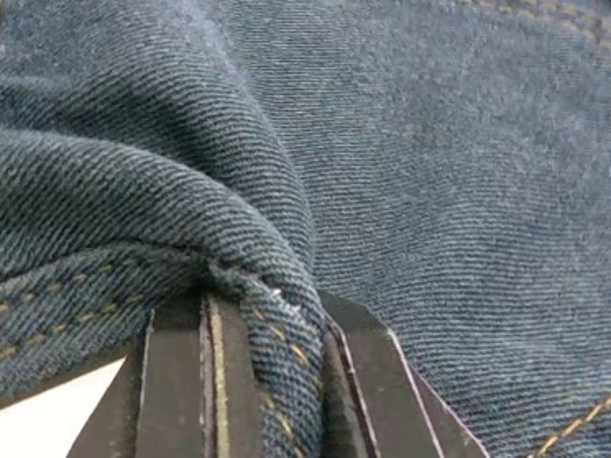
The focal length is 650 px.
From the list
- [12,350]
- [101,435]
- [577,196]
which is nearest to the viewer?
[101,435]

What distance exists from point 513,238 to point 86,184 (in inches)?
2.63

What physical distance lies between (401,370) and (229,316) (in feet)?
0.07

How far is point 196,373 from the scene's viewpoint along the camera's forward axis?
65 millimetres

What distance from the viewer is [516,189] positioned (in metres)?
0.11

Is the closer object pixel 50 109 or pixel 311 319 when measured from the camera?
pixel 311 319

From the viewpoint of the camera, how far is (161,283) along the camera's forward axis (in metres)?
0.08

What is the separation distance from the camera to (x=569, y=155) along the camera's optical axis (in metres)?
0.12

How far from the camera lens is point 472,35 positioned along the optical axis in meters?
0.13

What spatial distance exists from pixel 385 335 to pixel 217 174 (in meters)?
0.04

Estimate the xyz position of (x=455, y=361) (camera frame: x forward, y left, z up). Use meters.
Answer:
(0.093, -0.021, -0.019)

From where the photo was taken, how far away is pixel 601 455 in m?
0.09

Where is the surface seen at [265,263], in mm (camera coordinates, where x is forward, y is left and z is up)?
(77, 5, -4)

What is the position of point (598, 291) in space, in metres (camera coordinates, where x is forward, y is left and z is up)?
(0.105, -0.045, -0.010)

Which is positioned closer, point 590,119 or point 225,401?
point 225,401

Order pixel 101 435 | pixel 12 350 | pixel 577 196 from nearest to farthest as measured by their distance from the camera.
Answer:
pixel 101 435 < pixel 12 350 < pixel 577 196

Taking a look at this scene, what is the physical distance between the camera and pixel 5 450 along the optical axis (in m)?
0.08

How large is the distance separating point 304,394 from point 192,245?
0.02m

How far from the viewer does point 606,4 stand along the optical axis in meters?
0.14

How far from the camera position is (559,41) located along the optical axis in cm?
13.4

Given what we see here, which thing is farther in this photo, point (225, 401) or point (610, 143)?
point (610, 143)
